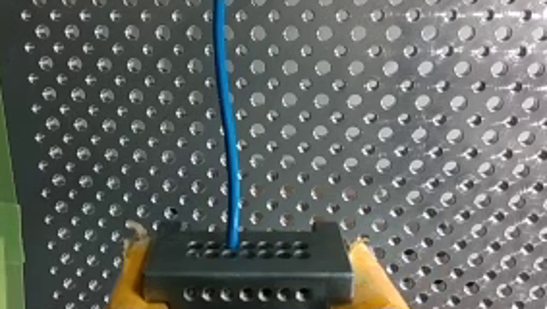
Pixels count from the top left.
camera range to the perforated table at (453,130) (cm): 36.1
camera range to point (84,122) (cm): 38.8
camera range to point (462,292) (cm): 38.7
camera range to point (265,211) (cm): 38.7
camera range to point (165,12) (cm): 36.1
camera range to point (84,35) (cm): 37.0
